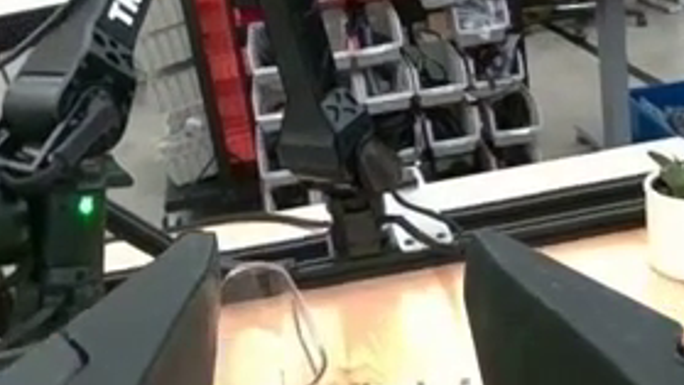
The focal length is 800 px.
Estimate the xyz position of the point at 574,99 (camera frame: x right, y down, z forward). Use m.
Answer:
(0.966, -0.399, 3.413)

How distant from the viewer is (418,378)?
612mm

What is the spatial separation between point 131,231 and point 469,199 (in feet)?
1.142

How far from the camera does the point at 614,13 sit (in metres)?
2.633

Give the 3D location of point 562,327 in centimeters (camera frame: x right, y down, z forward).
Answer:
(2.2, 1.3, 8.2)

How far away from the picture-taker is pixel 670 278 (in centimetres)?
68.1

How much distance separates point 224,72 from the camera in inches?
102.09

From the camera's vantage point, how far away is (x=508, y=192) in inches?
33.14

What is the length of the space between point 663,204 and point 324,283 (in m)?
0.297

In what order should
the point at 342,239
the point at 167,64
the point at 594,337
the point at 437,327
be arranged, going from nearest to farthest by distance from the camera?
the point at 594,337 → the point at 437,327 → the point at 342,239 → the point at 167,64

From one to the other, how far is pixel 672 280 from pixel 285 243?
13.73 inches

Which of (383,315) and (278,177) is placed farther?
(278,177)

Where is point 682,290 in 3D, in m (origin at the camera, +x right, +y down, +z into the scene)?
(0.268, 0.076, 0.665)

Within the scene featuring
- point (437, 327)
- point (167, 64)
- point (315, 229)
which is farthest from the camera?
point (167, 64)

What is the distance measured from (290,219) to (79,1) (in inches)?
16.44

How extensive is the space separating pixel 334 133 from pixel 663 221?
0.275 m

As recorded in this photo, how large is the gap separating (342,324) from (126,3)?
332 mm

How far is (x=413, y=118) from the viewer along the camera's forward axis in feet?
7.749

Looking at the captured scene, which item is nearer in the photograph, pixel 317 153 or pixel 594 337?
pixel 594 337

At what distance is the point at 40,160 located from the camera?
17.97 inches

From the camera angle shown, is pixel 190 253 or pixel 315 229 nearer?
pixel 190 253

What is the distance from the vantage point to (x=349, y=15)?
90.79 inches

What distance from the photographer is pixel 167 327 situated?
0.074m
